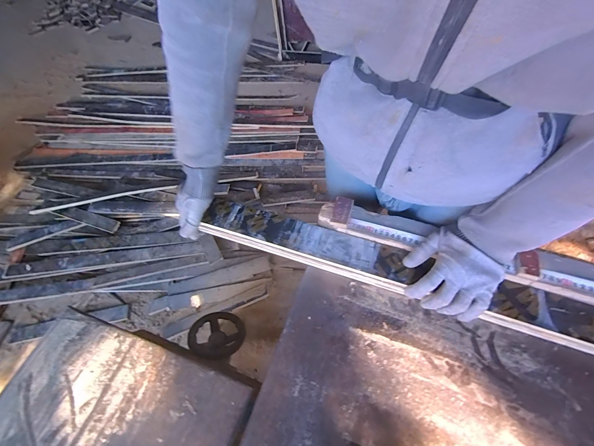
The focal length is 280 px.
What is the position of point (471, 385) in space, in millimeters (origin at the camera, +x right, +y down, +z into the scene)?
(256, 238, 405)

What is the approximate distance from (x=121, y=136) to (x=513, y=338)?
227.1 cm

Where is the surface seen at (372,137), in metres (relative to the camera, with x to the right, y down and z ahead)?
(0.102, -0.117, 0.377)

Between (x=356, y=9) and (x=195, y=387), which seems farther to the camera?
(x=195, y=387)

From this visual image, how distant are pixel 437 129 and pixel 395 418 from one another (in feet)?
1.283

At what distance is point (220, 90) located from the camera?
0.412 metres

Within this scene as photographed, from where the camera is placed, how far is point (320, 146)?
5.418ft

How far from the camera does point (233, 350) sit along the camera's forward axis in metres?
0.587

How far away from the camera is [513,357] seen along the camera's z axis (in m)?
0.421

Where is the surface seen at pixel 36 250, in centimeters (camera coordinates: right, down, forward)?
(-130.5, 13.7, 138.8)

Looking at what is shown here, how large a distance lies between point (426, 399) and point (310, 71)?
234.1 cm

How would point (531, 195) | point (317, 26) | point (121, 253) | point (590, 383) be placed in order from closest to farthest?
1. point (317, 26)
2. point (531, 195)
3. point (590, 383)
4. point (121, 253)

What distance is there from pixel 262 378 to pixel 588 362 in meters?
0.768

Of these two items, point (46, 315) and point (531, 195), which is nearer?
point (531, 195)

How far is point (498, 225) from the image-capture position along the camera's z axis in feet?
1.244

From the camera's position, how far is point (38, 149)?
6.316 feet

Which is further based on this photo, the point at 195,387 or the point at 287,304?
the point at 287,304

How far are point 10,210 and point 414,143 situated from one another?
2.236m

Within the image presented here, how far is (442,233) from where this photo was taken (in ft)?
1.440

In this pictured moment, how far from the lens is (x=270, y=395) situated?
1.360 ft

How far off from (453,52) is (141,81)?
2.780 m

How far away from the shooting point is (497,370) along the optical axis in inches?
16.28

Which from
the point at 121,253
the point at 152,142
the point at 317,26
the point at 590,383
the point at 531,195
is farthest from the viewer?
the point at 152,142
